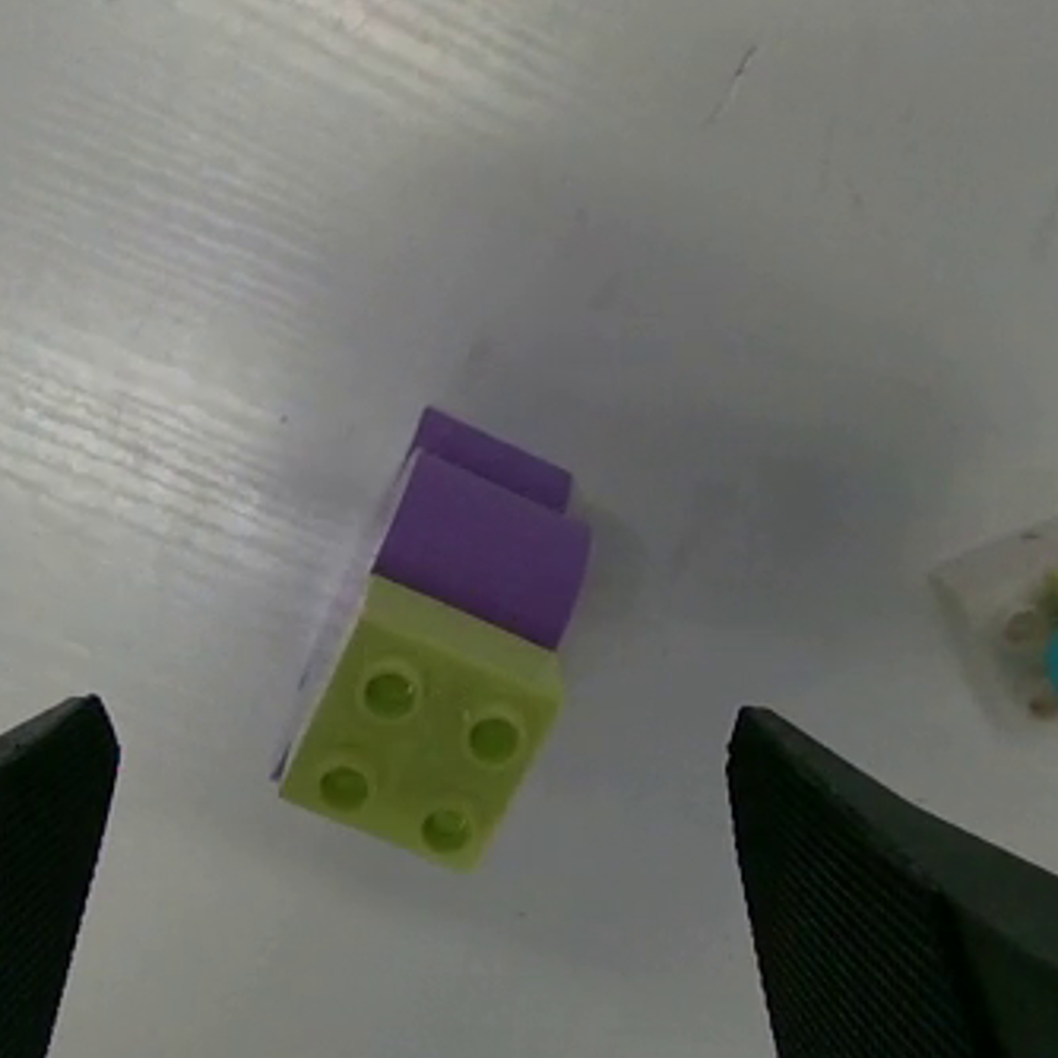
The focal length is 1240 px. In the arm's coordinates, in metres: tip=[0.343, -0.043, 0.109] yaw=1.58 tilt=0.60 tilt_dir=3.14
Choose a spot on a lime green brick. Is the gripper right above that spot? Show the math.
Lime green brick: at (438, 711)
Spot straight below the gripper: (422, 647)
Gap right in the image ≈ 0.003 m
Gap up in the image ≈ -0.010 m
Image right, in the arm's axes = (cos(yaw), sin(yaw)) = (cos(1.58), sin(1.58)) = (-0.009, 1.000)
Image up, in the arm's axes = (-sin(yaw), cos(yaw)) = (-1.000, -0.009)
Move = gap right × image right + gap up × image up = 0.003 × (-0.009, 1.000) + (-0.010) × (-1.000, -0.009) = (0.010, 0.003) m
Goal = tip + move = (0.343, -0.043) + (0.010, 0.003) = (0.353, -0.040) m
Distance to move = √(0.010² + 0.003²) = 0.010 m
Lined up (within 0.02 m)? 0.010 < 0.02, so yes
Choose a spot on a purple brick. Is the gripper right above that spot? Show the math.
Purple brick: at (486, 552)
Spot straight below the gripper: (422, 647)
Gap right in the image ≈ 0.010 m
Gap up in the image ≈ 0.008 m
Image right, in the arm's axes = (cos(yaw), sin(yaw)) = (cos(1.58), sin(1.58)) = (-0.009, 1.000)
Image up, in the arm's axes = (-sin(yaw), cos(yaw)) = (-1.000, -0.009)
Move = gap right × image right + gap up × image up = 0.010 × (-0.009, 1.000) + 0.008 × (-1.000, -0.009) = (-0.008, 0.010) m
Goal = tip + move = (0.343, -0.043) + (-0.008, 0.010) = (0.335, -0.033) m
Distance to move = √((-0.008)² + 0.010²) = 0.013 m
Lined up (within 0.02 m)? 0.013 < 0.02, so yes
